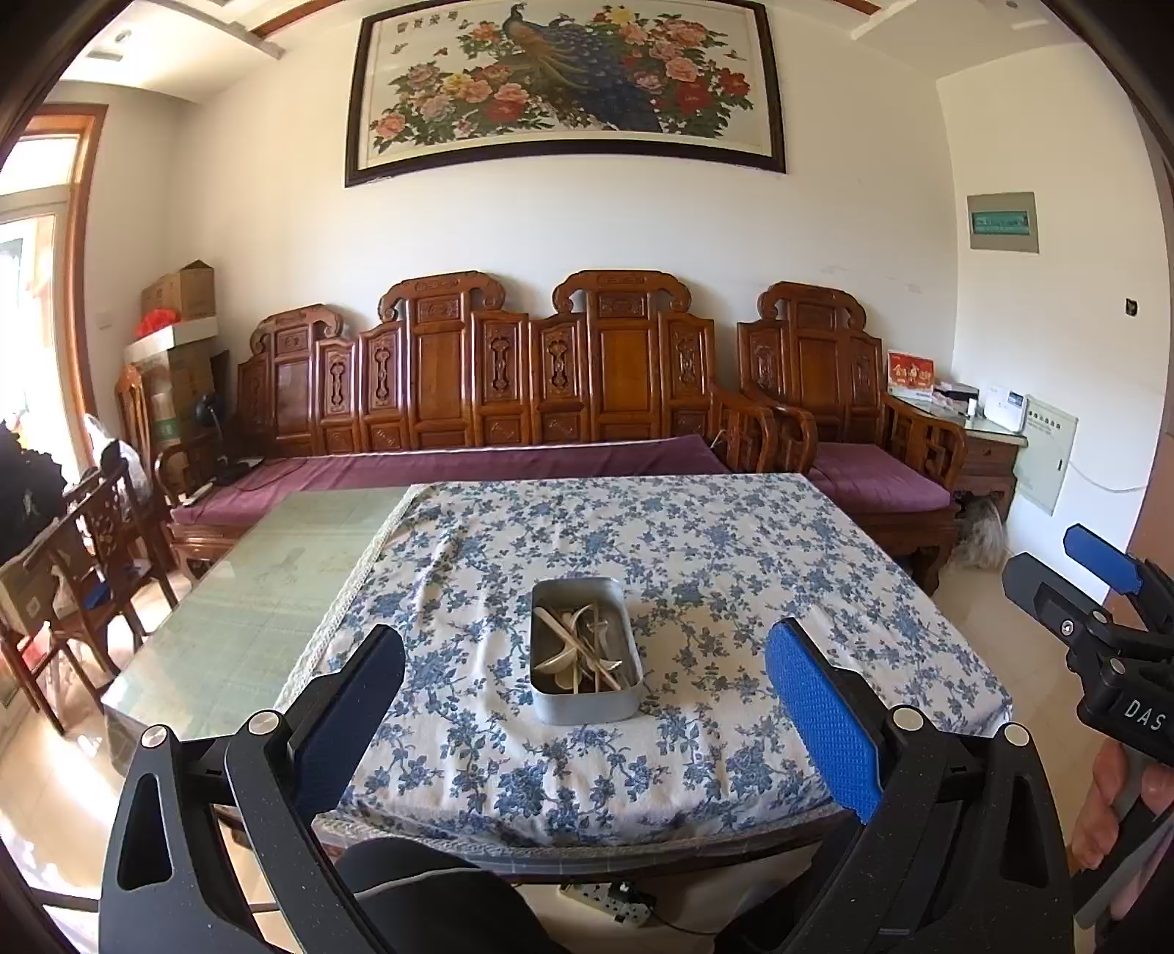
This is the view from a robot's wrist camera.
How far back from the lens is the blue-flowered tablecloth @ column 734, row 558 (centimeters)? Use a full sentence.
The estimated depth of the blue-flowered tablecloth @ column 734, row 558 from the camera is 74.2 cm.

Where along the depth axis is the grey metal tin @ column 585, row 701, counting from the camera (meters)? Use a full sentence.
The camera sees the grey metal tin @ column 585, row 701 at a depth of 0.433 m.

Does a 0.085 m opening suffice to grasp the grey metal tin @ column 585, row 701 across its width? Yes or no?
No.

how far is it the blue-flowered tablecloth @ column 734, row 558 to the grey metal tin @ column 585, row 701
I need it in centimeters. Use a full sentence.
The Euclidean distance from the blue-flowered tablecloth @ column 734, row 558 to the grey metal tin @ column 585, row 701 measures 41.5 cm.

